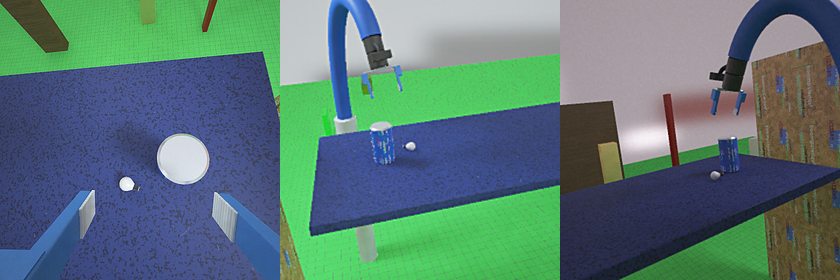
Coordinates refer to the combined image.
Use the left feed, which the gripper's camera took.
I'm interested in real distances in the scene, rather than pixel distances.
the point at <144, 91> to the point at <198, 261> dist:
35.9 cm
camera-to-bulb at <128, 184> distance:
27.7 cm
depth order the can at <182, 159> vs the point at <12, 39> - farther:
the point at <12, 39>
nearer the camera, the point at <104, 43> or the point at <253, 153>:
the point at <253, 153>
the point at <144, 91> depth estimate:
35.0 cm
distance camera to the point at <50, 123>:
36.3 cm
